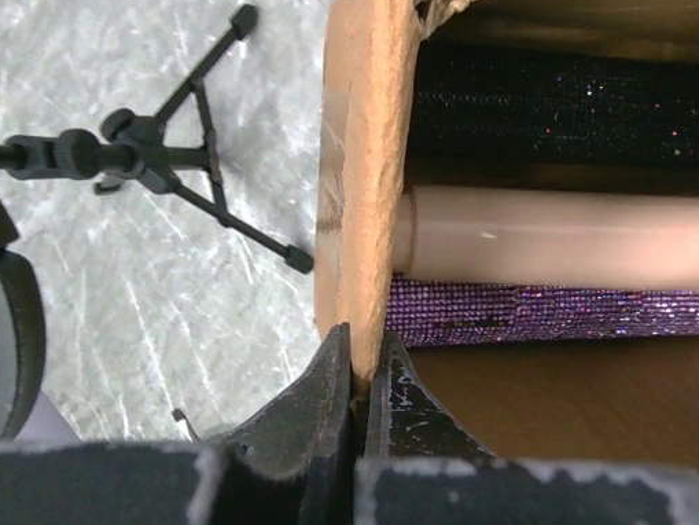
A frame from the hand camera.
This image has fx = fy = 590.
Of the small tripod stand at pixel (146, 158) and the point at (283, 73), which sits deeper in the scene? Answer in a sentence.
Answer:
As for the small tripod stand at pixel (146, 158) and the point at (283, 73), the farther away is the point at (283, 73).
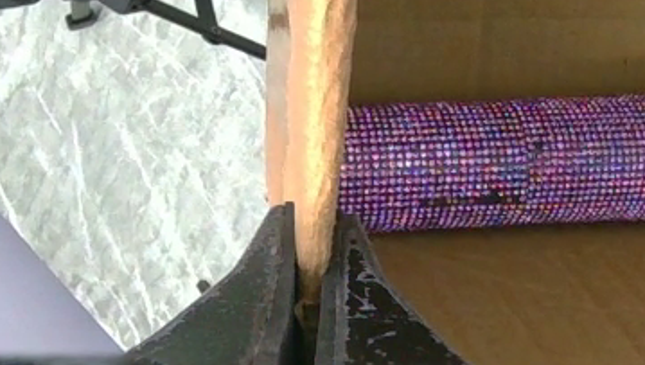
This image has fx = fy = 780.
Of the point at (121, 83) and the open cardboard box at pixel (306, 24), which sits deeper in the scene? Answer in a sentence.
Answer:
As for the point at (121, 83) and the open cardboard box at pixel (306, 24), the farther away is the point at (121, 83).
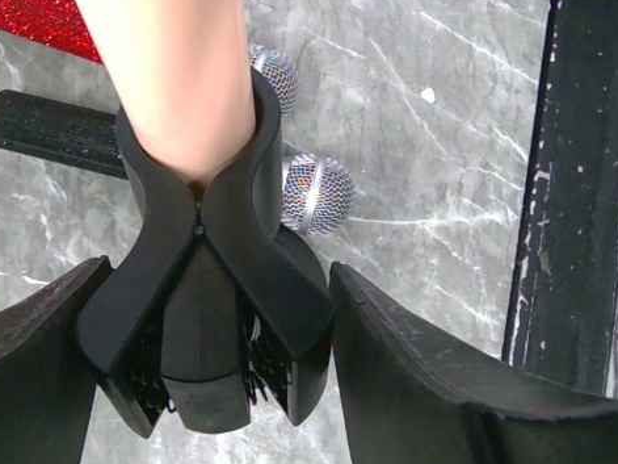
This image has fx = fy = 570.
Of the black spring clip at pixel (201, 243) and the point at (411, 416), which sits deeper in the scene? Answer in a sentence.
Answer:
As for the black spring clip at pixel (201, 243) and the point at (411, 416), the farther away is the black spring clip at pixel (201, 243).
